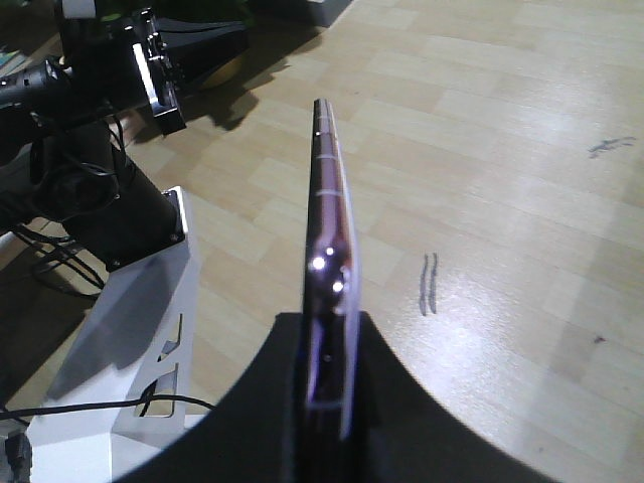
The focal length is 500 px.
camera to the point at (437, 222) distance pls
Answer in feet. Just the number.
=> 4.5
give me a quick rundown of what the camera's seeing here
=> A long, dark, glossy tapered tool sticks up from the bottom centre over a pale wood-look surface with a few scattered dark marks. On the left there's black robotic-looking hardware with cables, next to white and grey panels. The top left corner is darker and cluttered.
Determine whether the point at (514, 239) is located at a distance greater than 5.8 ft from the camera. Reply YES or NO.
=> NO.
Identify the one closer to the camera: the point at (118, 74) or the point at (387, 399).
=> point at (387, 399)
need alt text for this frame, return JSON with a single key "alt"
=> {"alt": "Wrist camera view of a dark tapered gripper part over a light wood-look surface, with black machinery and cables on the left"}
what depth is the point seen at (327, 211) at
Answer in feet. Just the number.
=> 0.3
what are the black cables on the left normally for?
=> Carrying power or data
